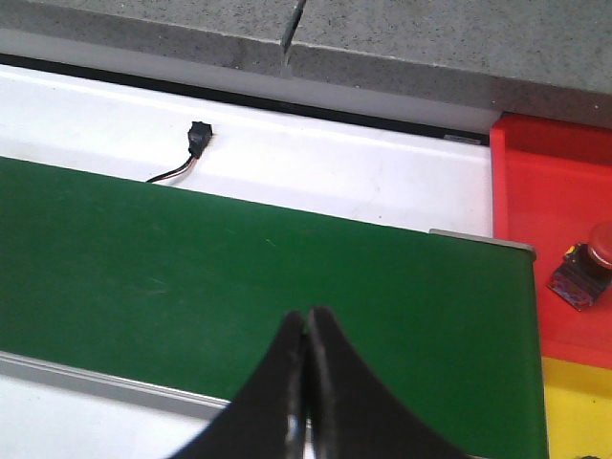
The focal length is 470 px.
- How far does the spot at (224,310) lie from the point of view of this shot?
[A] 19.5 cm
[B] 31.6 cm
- B
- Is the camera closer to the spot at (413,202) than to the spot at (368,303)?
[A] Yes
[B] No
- B
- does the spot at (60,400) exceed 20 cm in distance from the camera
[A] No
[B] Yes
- B
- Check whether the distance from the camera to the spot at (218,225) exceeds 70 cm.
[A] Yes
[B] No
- B
